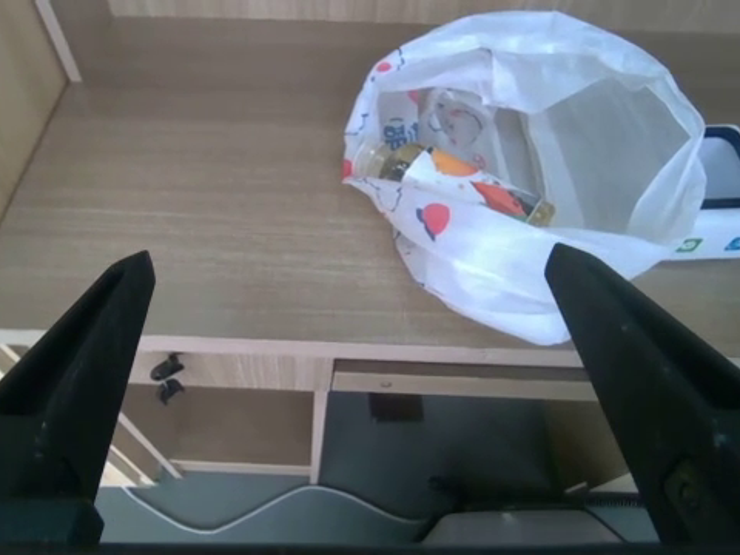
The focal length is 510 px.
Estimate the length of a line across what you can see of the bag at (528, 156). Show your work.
Actual size ≈ 25.9 cm
Edges: (401, 258), (653, 57)
Size in pixels = √((653 − 401)² + (258 − 57)²) = 322 px
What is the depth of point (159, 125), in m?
0.551
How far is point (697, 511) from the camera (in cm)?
7.9
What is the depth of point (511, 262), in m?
0.369
